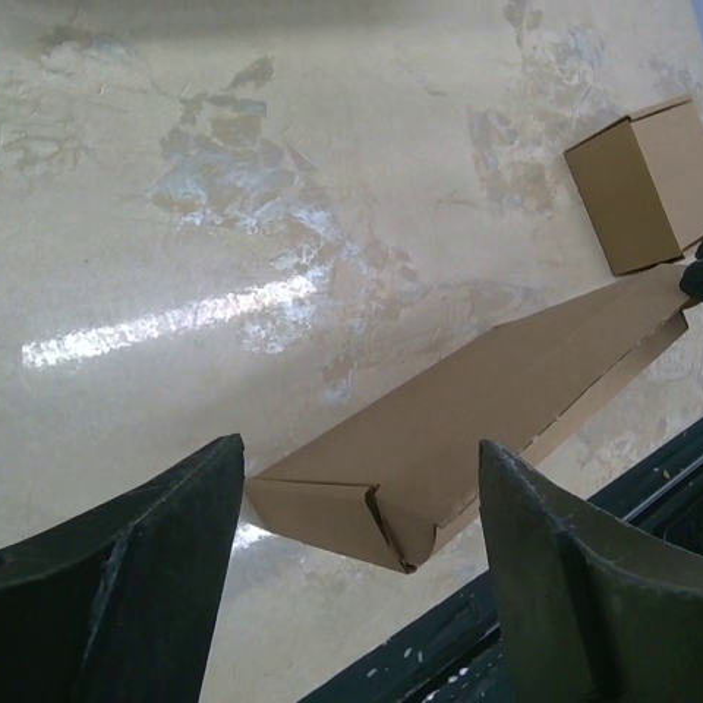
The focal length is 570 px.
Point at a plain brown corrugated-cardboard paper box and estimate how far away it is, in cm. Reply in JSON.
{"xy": [382, 489], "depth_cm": 18.6}
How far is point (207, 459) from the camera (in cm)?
12.3
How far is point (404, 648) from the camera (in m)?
0.325
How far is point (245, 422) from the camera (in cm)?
29.5
